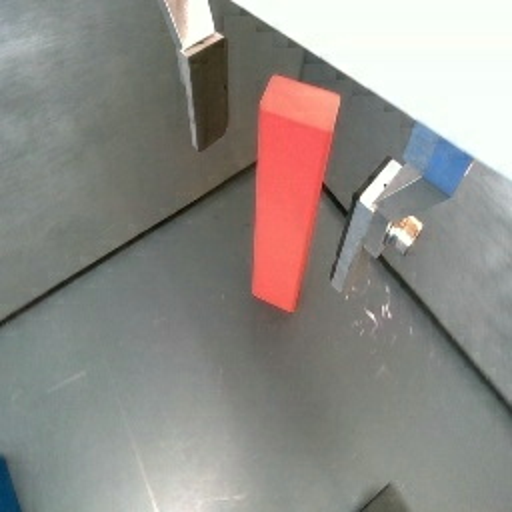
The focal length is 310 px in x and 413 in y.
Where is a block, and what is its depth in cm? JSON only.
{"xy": [297, 121], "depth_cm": 16.2}
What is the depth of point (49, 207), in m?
0.27
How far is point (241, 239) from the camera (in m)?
0.32
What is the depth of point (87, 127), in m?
0.28
